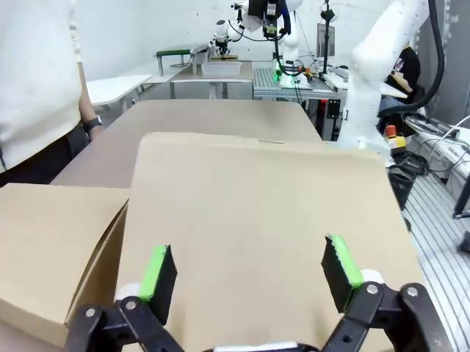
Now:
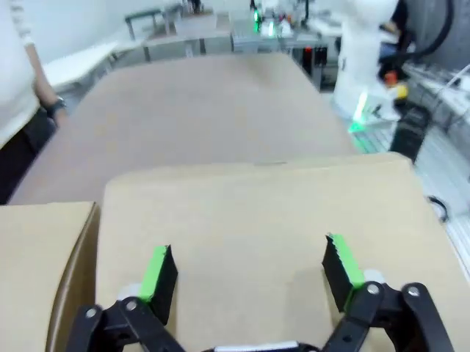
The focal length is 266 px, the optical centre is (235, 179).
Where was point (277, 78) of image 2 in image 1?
[286, 123]
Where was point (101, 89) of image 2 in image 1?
[131, 114]
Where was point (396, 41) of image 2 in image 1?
[405, 96]
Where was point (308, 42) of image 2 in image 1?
[323, 94]
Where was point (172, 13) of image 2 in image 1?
[200, 54]
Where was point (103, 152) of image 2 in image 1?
[131, 165]
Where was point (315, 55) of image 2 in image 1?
[328, 106]
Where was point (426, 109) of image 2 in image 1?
[423, 159]
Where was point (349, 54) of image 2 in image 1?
[352, 105]
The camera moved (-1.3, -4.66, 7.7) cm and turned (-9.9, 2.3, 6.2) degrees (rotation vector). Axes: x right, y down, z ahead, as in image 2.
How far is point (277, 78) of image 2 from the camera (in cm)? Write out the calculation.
Same point in image 1: (286, 123)
Lens distortion: too large to triangulate
Estimated depth ≈ 60.6 cm
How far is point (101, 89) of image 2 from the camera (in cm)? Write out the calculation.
Same point in image 1: (131, 114)
Lens distortion: too large to triangulate
Estimated depth ≈ 64.7 cm
